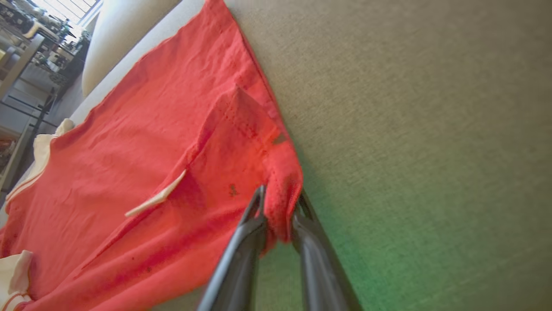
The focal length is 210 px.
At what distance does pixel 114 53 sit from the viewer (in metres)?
0.527

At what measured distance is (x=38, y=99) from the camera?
6.774 ft

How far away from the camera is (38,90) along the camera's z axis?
6.837 feet

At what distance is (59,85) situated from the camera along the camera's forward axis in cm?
202.5

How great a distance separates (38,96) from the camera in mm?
2074

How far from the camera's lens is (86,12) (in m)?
2.449

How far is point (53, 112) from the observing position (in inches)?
80.42
